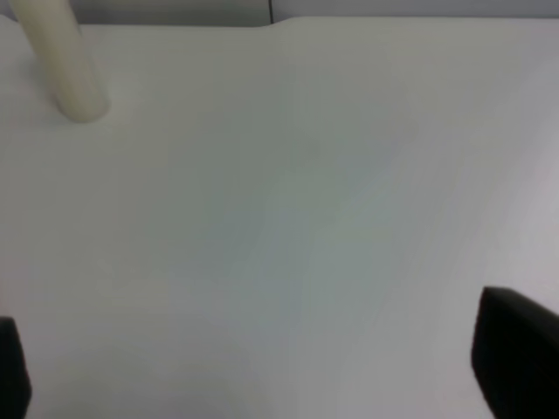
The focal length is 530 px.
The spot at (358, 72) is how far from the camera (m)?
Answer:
0.497 m
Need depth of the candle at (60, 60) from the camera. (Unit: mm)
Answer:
419 mm
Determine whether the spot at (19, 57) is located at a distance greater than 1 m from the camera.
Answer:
nope
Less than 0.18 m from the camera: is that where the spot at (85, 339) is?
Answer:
nope
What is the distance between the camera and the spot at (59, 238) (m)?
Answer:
0.390 m
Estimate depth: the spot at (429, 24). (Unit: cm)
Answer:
53.8 cm
